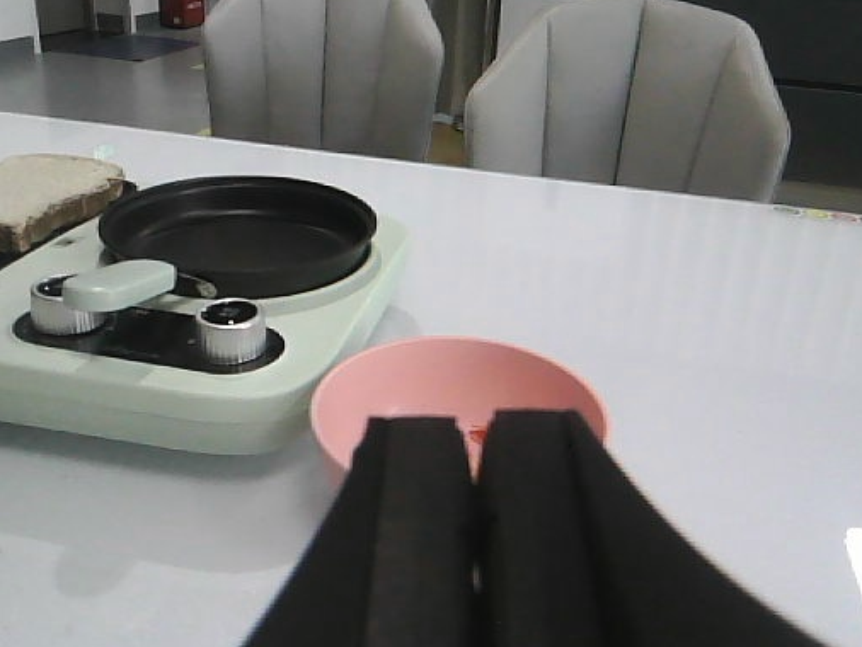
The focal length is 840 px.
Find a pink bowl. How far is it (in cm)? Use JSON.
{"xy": [462, 378], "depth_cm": 42.6}
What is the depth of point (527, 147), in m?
1.31
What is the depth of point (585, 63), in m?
1.31
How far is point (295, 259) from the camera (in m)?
0.52
